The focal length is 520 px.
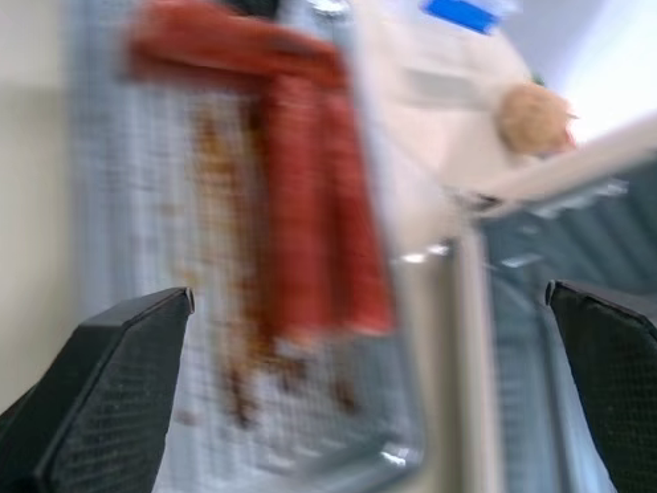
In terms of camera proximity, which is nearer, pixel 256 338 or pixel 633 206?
pixel 256 338

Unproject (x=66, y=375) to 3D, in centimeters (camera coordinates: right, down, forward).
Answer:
(-3.3, 1.6, 6.5)

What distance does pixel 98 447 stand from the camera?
6.4cm

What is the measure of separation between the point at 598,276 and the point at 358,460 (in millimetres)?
224

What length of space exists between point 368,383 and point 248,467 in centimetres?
7.6

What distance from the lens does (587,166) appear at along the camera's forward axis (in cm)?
31.0

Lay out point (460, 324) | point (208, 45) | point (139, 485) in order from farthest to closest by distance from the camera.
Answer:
1. point (460, 324)
2. point (208, 45)
3. point (139, 485)

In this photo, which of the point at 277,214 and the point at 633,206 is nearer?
the point at 277,214

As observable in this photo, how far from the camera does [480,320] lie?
0.972ft

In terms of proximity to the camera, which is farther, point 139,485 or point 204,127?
point 204,127

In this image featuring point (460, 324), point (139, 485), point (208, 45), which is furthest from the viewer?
point (460, 324)

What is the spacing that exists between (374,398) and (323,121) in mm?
133

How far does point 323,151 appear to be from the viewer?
0.227 metres

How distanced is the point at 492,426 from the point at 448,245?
14.9 cm

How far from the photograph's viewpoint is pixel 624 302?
7.8 centimetres

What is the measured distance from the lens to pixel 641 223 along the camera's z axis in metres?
0.311

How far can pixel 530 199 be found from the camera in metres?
0.330

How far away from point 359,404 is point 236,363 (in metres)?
0.068

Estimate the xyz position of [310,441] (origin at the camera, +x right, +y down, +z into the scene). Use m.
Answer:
(-0.007, 0.083, 0.219)

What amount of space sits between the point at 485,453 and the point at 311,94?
0.187 meters

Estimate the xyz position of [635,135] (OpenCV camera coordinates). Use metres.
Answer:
(0.176, -0.064, 0.292)

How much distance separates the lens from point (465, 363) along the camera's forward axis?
27.5cm

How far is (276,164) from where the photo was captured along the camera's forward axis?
0.708 feet
